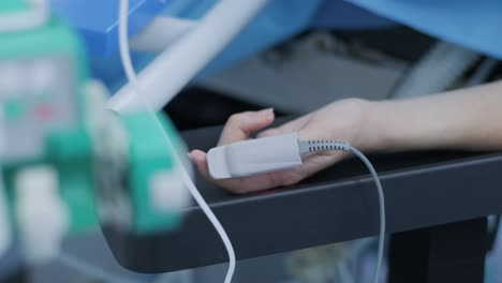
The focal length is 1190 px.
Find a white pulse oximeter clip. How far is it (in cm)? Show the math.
Position in the image: (254, 157)
Edge pixels: (208, 164), (298, 148)
Size in pixels = sqrt((298 - 208)**2 + (164 - 148)**2) = 91 px
True size ~ 6.0 cm
Depth = focal length * true size / size in pixels = 1190 * 6.0 / 91 = 78.5 cm
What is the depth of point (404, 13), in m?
0.992
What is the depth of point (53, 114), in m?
0.561
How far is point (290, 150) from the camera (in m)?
0.785
